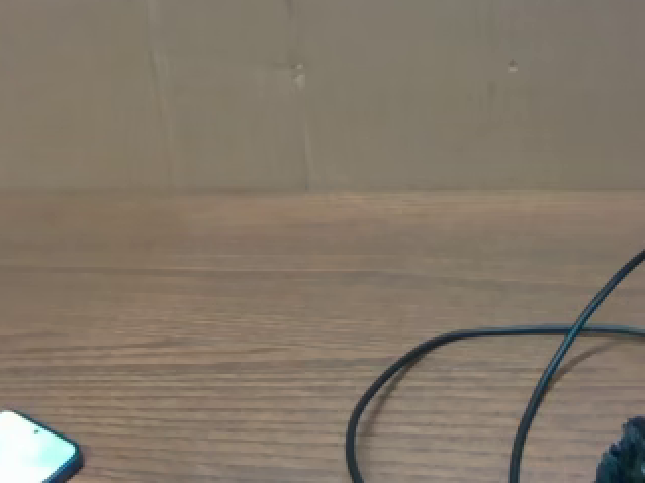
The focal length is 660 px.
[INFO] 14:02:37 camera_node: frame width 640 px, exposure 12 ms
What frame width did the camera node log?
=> The camera node logged a frame width of 640 px.
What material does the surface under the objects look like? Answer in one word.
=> Wood
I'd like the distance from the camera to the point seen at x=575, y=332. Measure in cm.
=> 40.2 cm
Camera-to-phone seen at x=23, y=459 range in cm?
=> 35.1 cm
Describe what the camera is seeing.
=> A brown wood-grain surface stretches across the view, with a plain grey-beige backdrop behind it. Black cable curves and crosses on the right, and part of a phone with a lit screen pokes in at the lower left. Something dark and textured is just visible in the bottom right corner.
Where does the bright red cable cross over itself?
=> The cable isn't red but black, and it crosses on the right side of the view.
